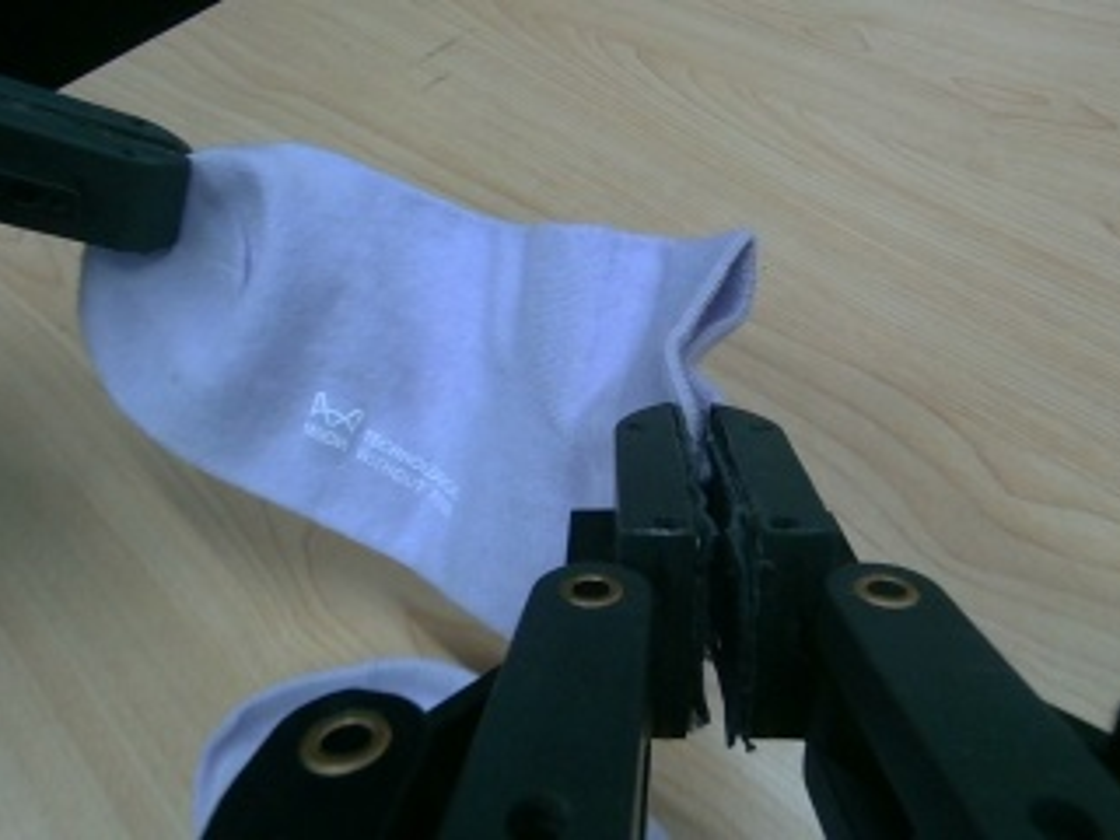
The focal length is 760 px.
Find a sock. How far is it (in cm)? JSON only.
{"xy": [386, 351], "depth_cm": 16.9}
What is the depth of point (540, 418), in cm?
13.7
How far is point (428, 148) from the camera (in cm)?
30.9
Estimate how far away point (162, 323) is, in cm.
16.9
